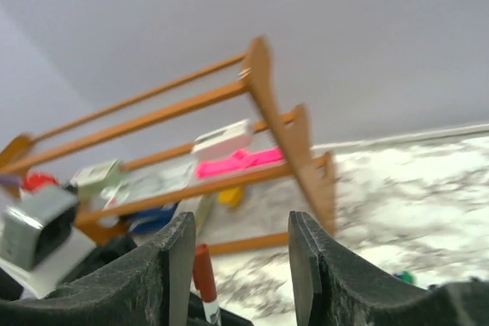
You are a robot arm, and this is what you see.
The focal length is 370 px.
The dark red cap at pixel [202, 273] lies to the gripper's left.
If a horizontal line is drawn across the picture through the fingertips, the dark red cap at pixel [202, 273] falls below it.
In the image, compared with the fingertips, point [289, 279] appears lower.
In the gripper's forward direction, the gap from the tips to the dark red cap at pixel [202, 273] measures 0.023 metres.
